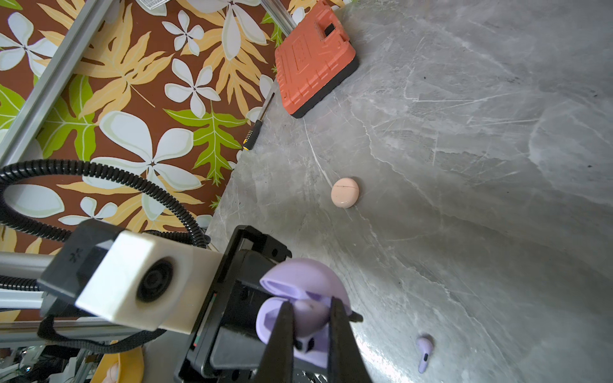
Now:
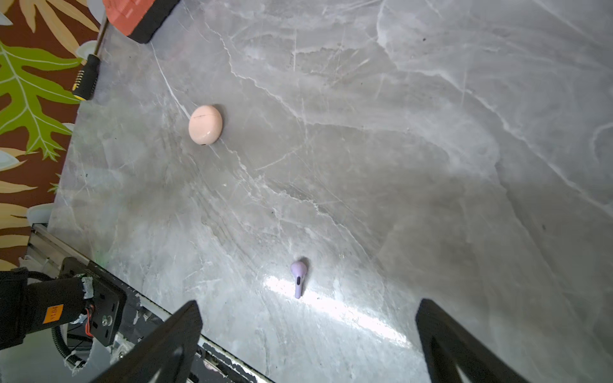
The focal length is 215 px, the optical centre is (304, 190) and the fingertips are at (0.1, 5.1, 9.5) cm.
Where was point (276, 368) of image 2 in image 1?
out of view
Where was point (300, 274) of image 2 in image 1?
[427, 351]
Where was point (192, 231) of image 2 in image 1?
[320, 273]
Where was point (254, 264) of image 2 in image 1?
[376, 322]
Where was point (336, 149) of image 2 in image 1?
[474, 245]
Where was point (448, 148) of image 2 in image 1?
out of view
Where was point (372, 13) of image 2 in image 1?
[523, 131]
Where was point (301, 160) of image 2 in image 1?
[434, 245]
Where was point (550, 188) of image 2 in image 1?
out of view
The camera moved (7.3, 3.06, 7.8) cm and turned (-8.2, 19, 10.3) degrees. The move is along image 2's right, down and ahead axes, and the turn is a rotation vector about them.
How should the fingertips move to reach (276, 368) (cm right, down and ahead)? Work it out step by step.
In image 1: out of view, so can't triangulate
Depth by eye ≈ 21.2 cm
Right of the camera ≈ -2.8 cm
Down from the camera ≈ 16.3 cm
From the fingertips = (right, down, depth) - fingertips = (-2.8, 16.3, 21.2) - (0.1, 5.1, 9.5) = (-2.9, 11.2, 11.7) cm
Would closing now pinch that exact spot? no
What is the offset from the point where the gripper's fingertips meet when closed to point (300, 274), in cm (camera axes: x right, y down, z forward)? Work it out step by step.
In image 1: (427, 351)
Lens distortion: small
With the camera's turn undone = (427, 351) rotated by (8.2, -19, -10.3) degrees = (358, 278)
Disparity in x = 358 - 300 = 58 px
Pixels from centre = 358 - 304 = 54 px
Depth = (focal length * move right - pixels from centre * move ahead) / disparity = (215 * 7.3 - 54 * 7.8) / 58 = (1569.5 - 421.2) / 58 = 1148.3 / 58 = 19.8 cm
Right of the camera ≈ -0.4 cm
Down from the camera ≈ 7.2 cm
From the fingertips = (right, down, depth) - fingertips = (-0.4, 7.2, 19.8) - (0.1, 5.1, 9.5) = (-0.5, 2.1, 10.3) cm
Would closing now pinch that exact spot? no
